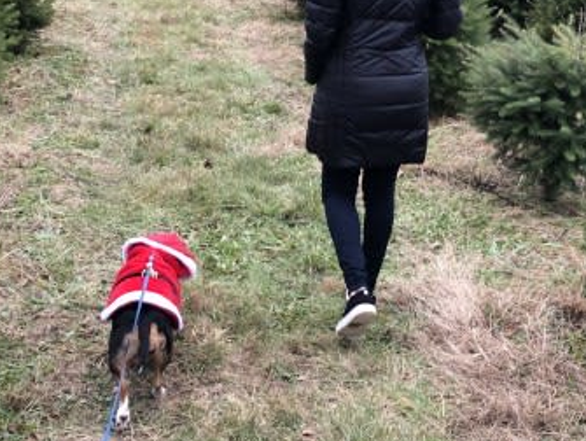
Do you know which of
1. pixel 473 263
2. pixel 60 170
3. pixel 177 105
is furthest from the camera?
pixel 177 105

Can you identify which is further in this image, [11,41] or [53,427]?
[11,41]

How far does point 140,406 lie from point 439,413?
3.69 ft

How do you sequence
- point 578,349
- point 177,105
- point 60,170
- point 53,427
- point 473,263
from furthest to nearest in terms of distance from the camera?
point 177,105 → point 60,170 → point 473,263 → point 578,349 → point 53,427

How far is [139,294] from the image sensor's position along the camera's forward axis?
3.02 meters

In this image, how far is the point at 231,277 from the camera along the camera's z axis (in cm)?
419

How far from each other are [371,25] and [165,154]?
8.91 ft

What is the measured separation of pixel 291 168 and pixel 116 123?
167 cm

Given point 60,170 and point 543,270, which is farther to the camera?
point 60,170

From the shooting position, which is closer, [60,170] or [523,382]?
[523,382]

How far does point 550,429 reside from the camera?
3.09m

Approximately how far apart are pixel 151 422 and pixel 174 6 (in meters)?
8.64

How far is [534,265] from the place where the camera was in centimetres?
447

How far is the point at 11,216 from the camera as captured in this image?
4637 mm

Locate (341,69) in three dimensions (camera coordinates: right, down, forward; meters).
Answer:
(0.21, -0.65, 3.40)

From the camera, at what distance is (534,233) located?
493 centimetres

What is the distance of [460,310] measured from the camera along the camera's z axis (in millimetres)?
3778

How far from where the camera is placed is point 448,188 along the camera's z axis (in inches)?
219

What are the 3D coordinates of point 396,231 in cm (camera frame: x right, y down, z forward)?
(61, 6, 484)

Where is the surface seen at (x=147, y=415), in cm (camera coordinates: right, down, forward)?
(-54, 72, 308)

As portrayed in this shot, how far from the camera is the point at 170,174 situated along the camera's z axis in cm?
537

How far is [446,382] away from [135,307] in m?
1.29

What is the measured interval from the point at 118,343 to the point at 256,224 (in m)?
1.91
